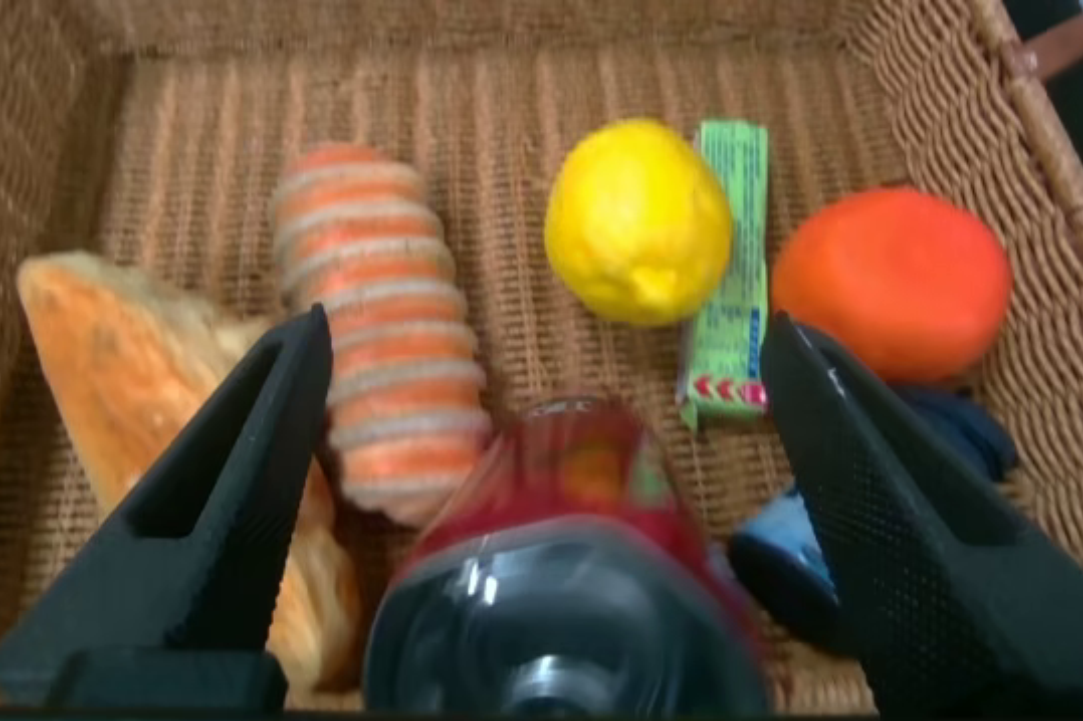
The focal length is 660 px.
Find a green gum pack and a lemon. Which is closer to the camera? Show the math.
Green gum pack: at (722, 390), depth ≈ 23.7 cm
Lemon: at (641, 217), depth ≈ 21.1 cm
Depths: 21.1 < 23.7
Answer: lemon
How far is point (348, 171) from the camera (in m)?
0.240
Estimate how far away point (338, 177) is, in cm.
23.9
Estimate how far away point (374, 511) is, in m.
0.210
